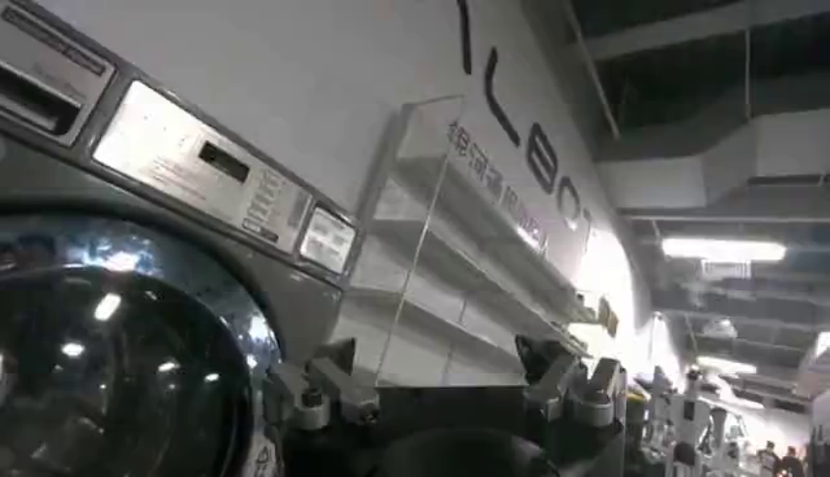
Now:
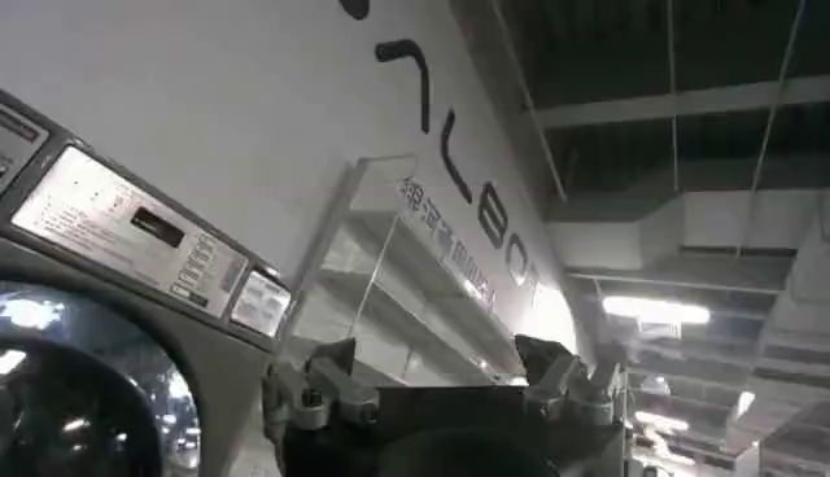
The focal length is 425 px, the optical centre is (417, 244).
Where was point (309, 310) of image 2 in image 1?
[365, 259]
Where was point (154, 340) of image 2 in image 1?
[234, 277]
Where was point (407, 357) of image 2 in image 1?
[463, 304]
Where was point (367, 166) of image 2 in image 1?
[412, 112]
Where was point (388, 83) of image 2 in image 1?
[427, 22]
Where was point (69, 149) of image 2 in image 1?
[135, 83]
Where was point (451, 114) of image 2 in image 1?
[494, 53]
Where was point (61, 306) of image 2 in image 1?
[147, 241]
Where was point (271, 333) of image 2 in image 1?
[339, 270]
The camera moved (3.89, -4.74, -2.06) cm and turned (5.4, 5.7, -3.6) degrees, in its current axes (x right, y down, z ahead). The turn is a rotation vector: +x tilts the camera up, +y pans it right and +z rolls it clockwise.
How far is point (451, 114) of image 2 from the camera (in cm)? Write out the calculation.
Same point in image 1: (494, 53)
Lens distortion: small
Without the rotation = (494, 53) rotated by (-5.4, -5.7, 3.6) degrees = (459, 105)
Disparity in y = 105 - 114 = -9 px, too small to triangulate
Depth ≈ 213.9 cm
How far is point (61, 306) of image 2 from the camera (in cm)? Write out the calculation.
Same point in image 1: (147, 241)
Lens distortion: small
Without the rotation = (147, 241) rotated by (-5.4, -5.7, 3.6) degrees = (82, 263)
Disparity in y = 263 - 306 = -43 px
Pixels from centre = 263 - 244 = 19 px
Depth = (focal length × move down - pixels from centre × move ahead) / disparity = (425 × (-4.74) - 19 × (-2.06)) / (-43) = (-2014.5 - (-39.14)) / (-43) = -1975.36 / (-43) = 45.9 cm
